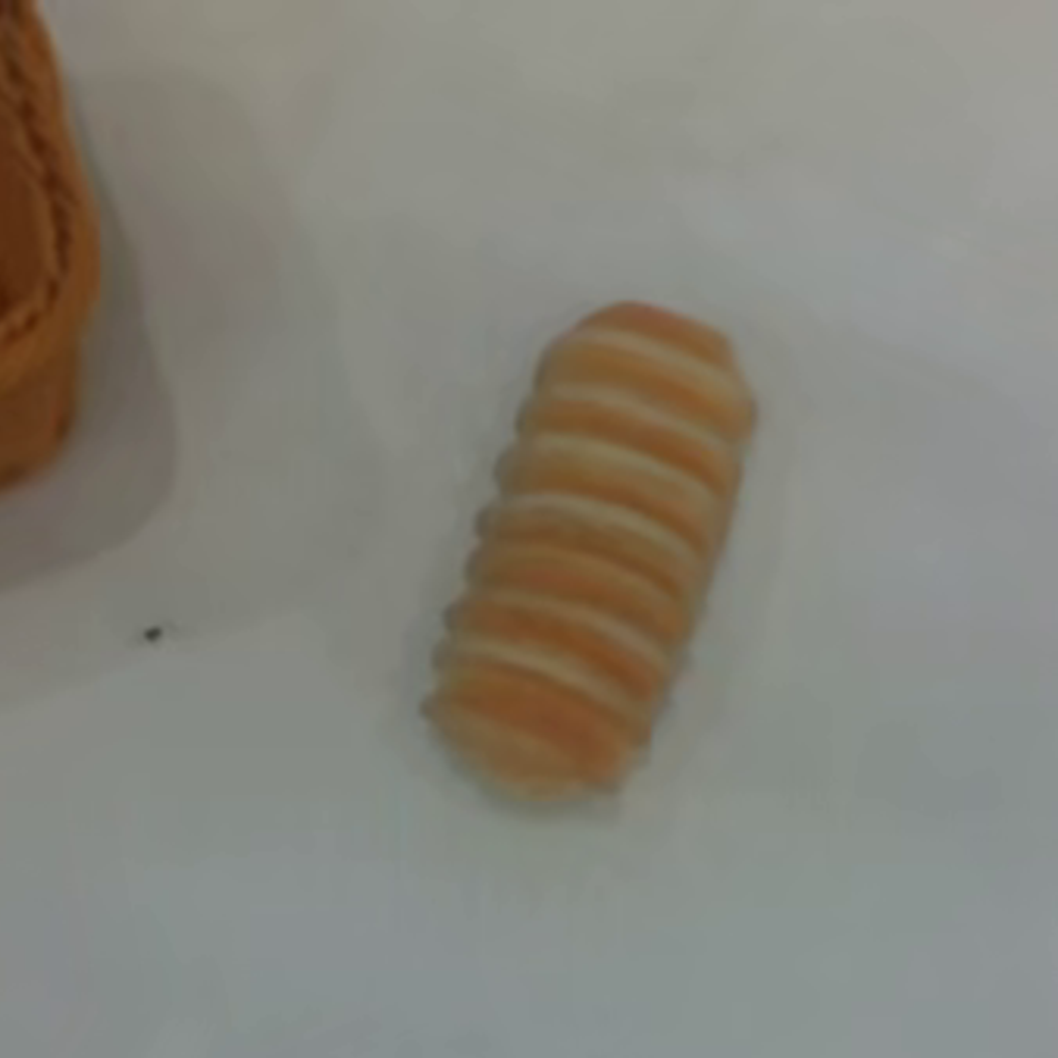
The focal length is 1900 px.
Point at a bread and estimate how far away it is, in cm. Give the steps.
Location: (593, 546)
Edge pixels: (481, 518), (710, 595)
Span in the image = sqrt((710 - 481)**2 + (595 - 518)**2) = 242 px
Physical span ~ 6.5 cm
Depth = focal length * physical span / span in the image = 1900 * 6.5 / 242 = 51.0 cm
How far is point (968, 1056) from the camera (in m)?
0.476
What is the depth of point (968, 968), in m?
0.485
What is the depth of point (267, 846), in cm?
51.2
